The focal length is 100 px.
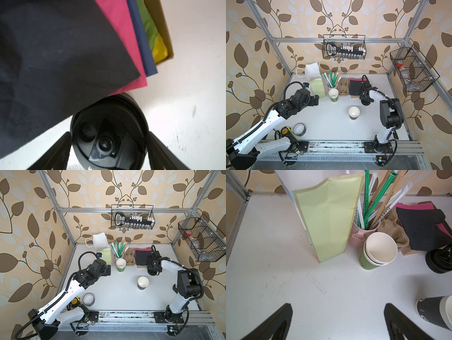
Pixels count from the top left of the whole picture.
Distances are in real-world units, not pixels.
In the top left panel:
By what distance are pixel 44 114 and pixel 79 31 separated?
0.200 ft

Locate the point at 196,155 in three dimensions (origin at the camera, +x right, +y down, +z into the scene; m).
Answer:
(0.122, 0.097, 0.148)

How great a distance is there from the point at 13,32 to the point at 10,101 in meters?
0.04

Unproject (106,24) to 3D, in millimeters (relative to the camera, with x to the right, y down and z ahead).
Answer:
(-4, -40, 67)

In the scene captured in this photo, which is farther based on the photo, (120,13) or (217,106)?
(217,106)

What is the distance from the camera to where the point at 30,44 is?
0.06 metres

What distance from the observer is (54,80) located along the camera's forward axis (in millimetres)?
65

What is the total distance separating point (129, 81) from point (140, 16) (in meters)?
0.04

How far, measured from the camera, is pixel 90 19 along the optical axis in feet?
0.21

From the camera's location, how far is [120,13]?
0.222ft

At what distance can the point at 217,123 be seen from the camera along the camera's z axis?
0.14m

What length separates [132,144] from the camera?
95 mm

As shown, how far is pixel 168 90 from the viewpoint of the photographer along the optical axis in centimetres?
13.6

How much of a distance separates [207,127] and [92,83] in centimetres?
17.8

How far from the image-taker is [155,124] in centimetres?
14.0

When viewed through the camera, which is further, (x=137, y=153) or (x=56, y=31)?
(x=137, y=153)

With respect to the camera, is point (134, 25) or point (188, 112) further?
point (188, 112)
